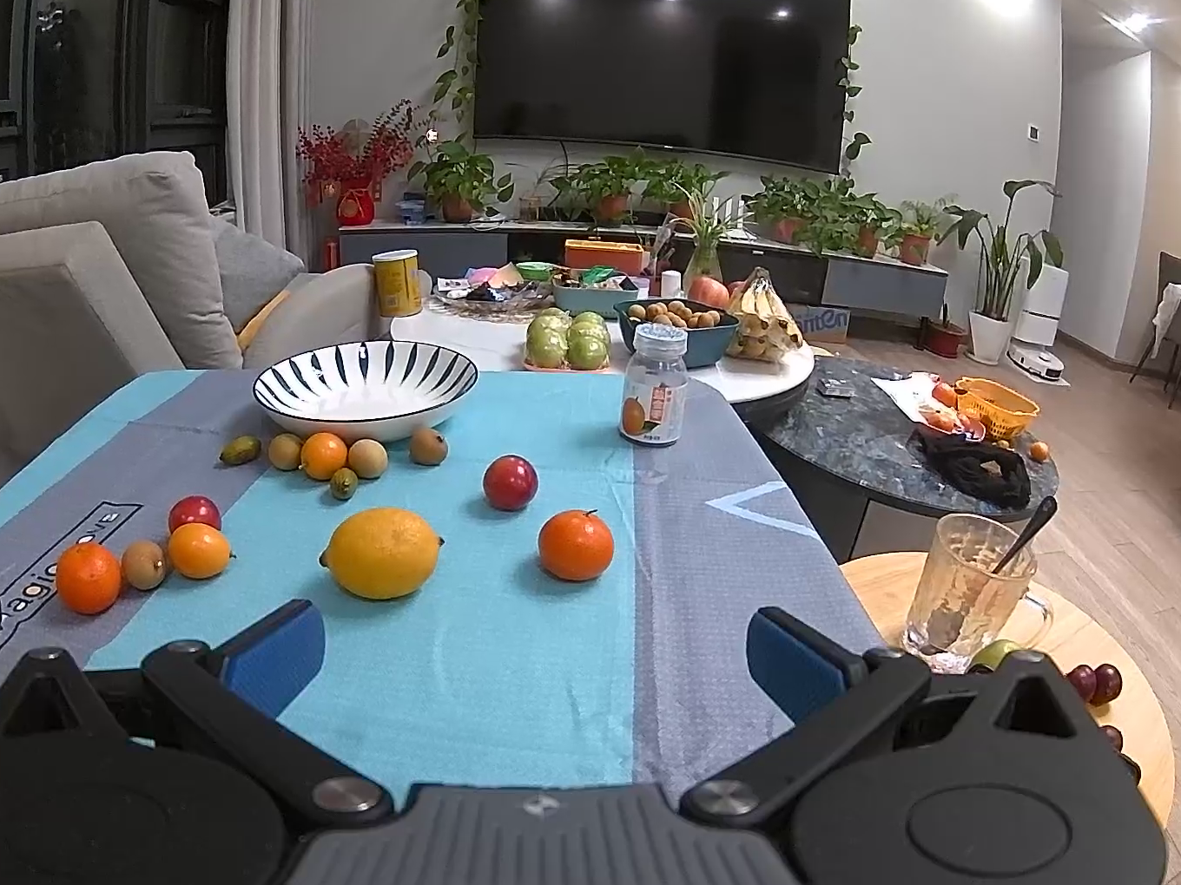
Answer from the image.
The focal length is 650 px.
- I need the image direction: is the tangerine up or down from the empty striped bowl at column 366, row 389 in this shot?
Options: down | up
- down
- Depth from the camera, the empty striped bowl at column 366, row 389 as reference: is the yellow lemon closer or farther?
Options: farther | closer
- closer
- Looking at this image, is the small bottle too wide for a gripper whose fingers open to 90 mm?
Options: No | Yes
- No
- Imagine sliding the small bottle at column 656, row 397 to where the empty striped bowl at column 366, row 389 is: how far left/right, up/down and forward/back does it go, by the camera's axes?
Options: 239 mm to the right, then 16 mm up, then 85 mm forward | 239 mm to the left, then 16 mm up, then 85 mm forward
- 239 mm to the left, then 16 mm up, then 85 mm forward
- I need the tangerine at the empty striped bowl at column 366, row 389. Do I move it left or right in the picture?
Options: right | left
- left
